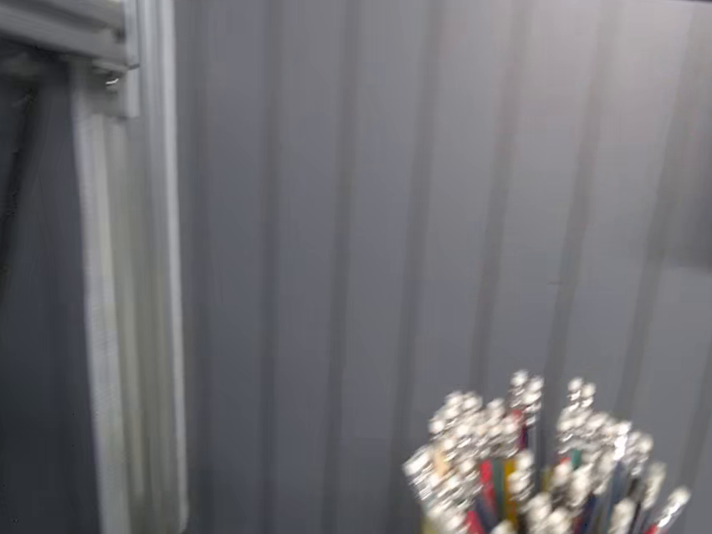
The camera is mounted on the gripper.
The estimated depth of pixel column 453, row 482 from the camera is 24.9 centimetres.
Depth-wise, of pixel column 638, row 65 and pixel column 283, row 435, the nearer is pixel column 638, row 65.
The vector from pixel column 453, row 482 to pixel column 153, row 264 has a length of 30.3 centimetres.
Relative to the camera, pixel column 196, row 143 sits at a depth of 45.1 centimetres.
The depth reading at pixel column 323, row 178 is 42.2 centimetres.
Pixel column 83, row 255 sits 44.0 centimetres from the camera.
